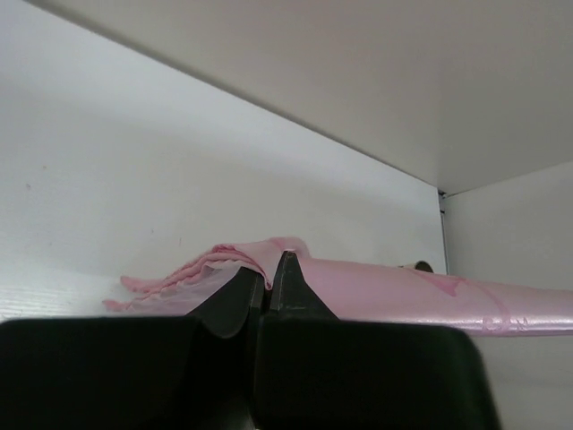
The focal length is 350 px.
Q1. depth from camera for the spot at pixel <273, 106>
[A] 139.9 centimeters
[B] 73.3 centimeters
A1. B

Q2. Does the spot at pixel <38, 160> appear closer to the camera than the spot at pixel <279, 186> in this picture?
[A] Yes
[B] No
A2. A

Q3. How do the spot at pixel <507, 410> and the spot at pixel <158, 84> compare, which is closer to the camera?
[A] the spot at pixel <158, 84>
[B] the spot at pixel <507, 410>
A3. A

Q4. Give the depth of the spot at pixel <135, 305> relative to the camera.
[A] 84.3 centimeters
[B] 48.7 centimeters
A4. B

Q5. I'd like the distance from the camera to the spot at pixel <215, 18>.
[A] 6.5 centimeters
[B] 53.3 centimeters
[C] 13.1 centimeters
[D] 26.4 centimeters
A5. B

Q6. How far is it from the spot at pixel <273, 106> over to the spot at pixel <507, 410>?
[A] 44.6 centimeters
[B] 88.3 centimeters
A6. B

